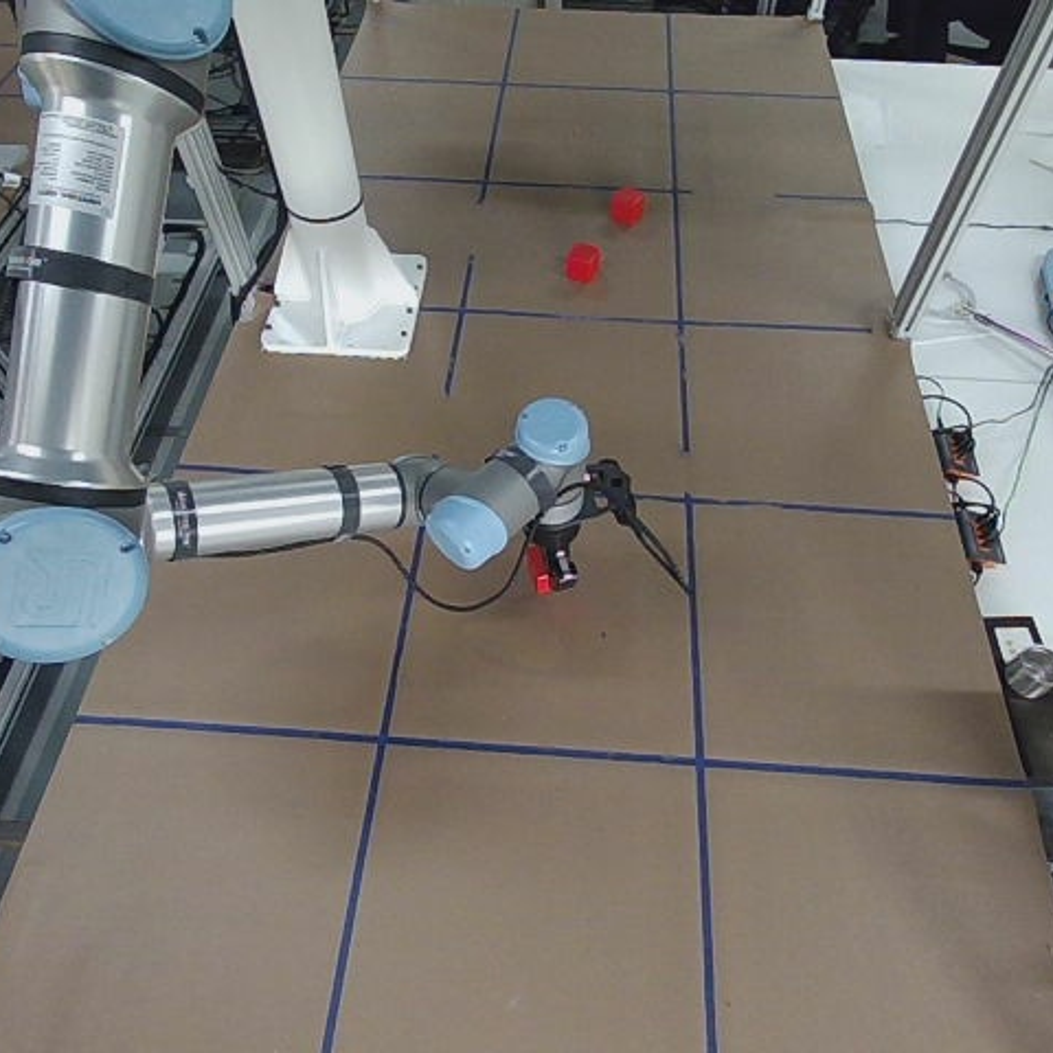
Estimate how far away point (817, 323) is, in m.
1.463
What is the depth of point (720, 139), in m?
1.810
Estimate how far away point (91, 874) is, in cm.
93.6
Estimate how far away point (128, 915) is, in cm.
91.1
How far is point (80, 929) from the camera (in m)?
0.903
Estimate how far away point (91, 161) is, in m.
0.544
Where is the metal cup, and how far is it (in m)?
(1034, 672), 1.085 m
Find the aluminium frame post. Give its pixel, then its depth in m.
(1040, 34), 1.017 m
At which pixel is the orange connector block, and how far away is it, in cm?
(955, 442), 138.7 cm
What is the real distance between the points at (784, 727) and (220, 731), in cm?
71.7
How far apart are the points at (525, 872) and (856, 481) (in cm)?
76.5
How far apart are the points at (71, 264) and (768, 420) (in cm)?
105.0
